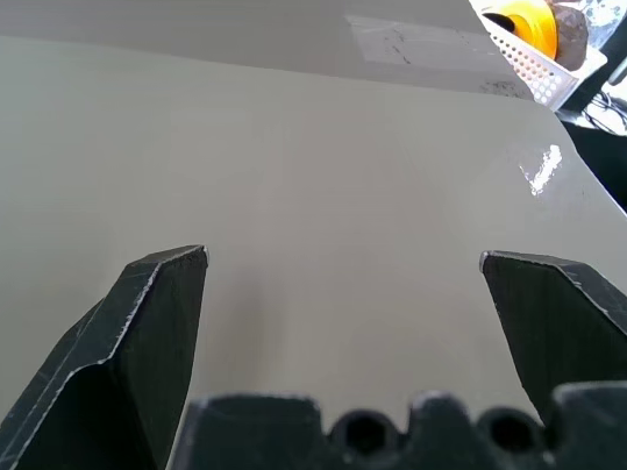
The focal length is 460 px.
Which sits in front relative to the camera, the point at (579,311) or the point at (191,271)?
The point at (579,311).
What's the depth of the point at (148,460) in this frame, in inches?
2.6 inches.
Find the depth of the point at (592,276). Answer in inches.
2.9 inches.
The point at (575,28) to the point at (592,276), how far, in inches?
32.7 inches.
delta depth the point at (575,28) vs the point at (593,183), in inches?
19.6 inches.
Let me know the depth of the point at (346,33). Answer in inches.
10.5 inches.
